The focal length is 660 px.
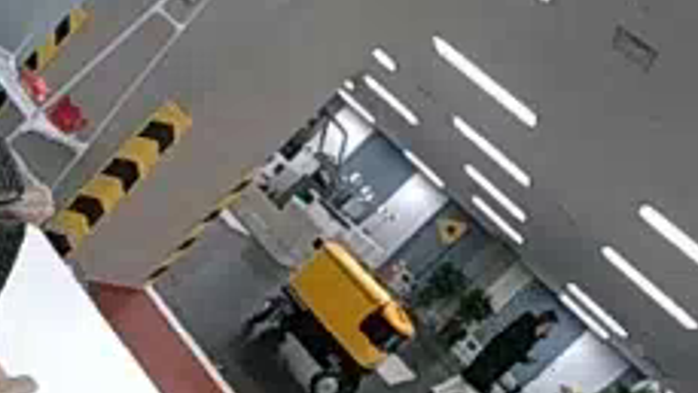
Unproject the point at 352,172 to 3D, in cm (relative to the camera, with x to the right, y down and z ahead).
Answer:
(0.7, -38.8, 1069.3)

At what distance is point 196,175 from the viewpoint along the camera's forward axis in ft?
8.560

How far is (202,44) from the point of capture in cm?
227.5

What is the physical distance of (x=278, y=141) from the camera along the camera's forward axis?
291.7 cm

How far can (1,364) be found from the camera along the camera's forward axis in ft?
1.160

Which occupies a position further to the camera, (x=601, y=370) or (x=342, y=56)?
(x=601, y=370)

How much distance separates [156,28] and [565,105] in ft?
13.200

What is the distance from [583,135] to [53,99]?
4.789 m

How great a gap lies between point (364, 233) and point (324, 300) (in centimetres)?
666.9

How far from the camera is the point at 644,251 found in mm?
7085

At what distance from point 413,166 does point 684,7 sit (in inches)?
298.48

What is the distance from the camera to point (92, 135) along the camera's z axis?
2.203 meters

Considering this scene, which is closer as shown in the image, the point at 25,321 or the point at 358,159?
the point at 25,321

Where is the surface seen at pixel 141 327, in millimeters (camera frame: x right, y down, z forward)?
(-888, 562, 2731)

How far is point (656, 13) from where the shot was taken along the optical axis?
3.516 meters

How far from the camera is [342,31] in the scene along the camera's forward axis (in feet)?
8.686

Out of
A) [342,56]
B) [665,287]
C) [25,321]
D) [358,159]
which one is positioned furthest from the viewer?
[358,159]

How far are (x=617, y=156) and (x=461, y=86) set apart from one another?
7.517 feet

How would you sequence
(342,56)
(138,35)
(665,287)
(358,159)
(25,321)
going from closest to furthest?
(25,321), (138,35), (342,56), (665,287), (358,159)

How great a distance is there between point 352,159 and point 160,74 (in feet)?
27.705

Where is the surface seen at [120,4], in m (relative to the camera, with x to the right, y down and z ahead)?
(-0.867, -0.731, 2.417)

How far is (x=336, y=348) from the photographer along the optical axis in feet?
13.431

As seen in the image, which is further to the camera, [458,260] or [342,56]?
[458,260]
